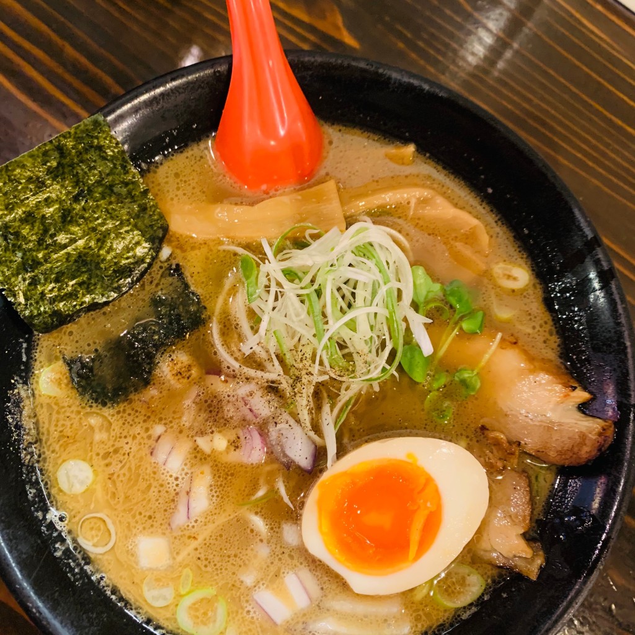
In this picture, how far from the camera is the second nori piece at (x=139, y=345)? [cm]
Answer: From the lens, the second nori piece at (x=139, y=345) is about 20.2 cm away.
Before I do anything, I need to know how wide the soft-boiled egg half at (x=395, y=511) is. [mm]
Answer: To fit around the soft-boiled egg half at (x=395, y=511), the fingers should spread 41 mm.
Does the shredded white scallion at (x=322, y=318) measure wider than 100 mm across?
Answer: No.
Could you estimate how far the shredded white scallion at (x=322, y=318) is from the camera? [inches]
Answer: From the viewpoint of this photo, the shredded white scallion at (x=322, y=318) is 7.7 in away.
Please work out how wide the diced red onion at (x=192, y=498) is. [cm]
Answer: The estimated width of the diced red onion at (x=192, y=498) is 1.0 cm.
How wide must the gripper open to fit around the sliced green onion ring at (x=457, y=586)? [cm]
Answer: Side to side, the width of the sliced green onion ring at (x=457, y=586) is about 1.2 cm.
